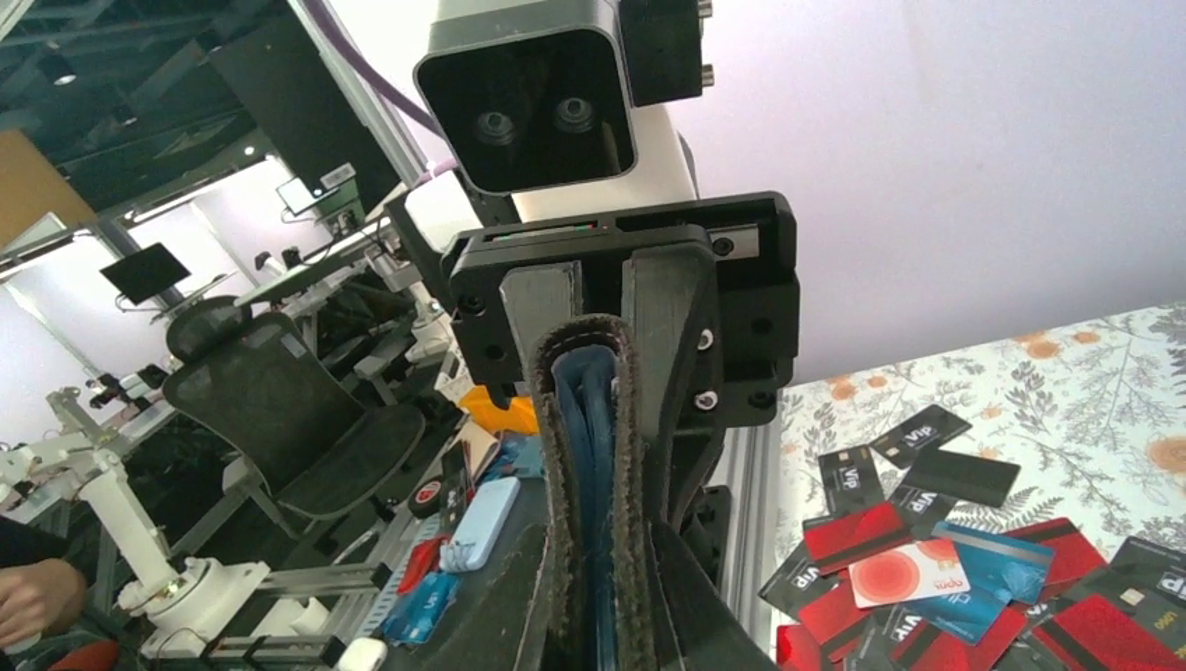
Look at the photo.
Check whether the red card at pixel (866, 531) measures more than 0.03 metres from side to side. Yes or no? Yes
What's the depth to the black card at pixel (932, 427)? Approximately 0.613 metres.
How long do you think the red card at pixel (866, 531) is? It comes to about 0.088 metres.
From where this photo was taken, how far away is the red card at pixel (866, 531)? 0.547 metres.
